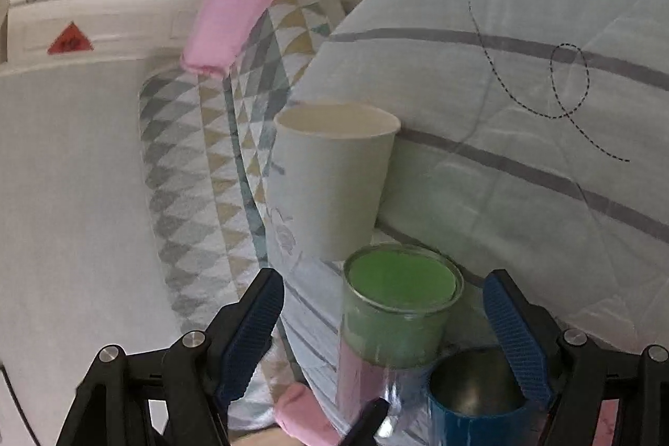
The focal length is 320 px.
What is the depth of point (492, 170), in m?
0.159
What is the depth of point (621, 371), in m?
0.058
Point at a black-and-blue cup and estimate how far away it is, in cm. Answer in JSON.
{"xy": [485, 431], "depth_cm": 11.6}
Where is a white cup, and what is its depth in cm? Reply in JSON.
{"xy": [330, 152], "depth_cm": 15.9}
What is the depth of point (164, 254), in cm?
104.6
